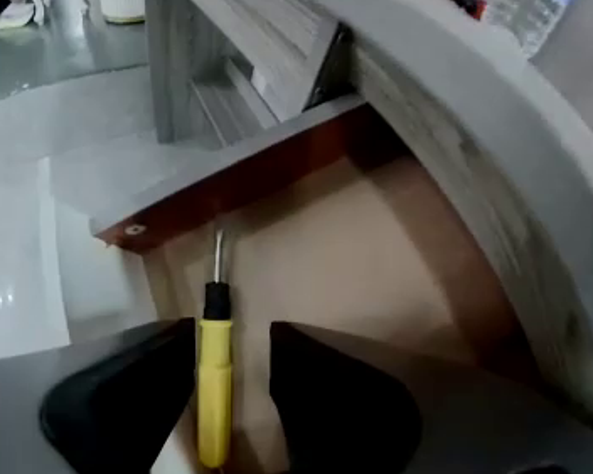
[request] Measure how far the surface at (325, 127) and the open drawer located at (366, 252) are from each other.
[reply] Around 8.6cm, point to point.
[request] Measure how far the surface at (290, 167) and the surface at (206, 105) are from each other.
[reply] Around 64.9cm, point to point.
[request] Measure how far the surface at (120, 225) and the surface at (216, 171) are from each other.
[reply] Around 6.8cm, point to point.
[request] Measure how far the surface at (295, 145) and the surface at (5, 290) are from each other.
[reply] Around 80.4cm, point to point.
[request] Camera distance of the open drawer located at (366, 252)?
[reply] Roughly 17.6cm from the viewpoint.
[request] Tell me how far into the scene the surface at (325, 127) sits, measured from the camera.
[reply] Estimated at 14.0cm.
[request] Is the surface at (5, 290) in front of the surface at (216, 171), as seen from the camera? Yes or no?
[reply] no
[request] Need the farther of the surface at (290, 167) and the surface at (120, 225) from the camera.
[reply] I think the surface at (290, 167).
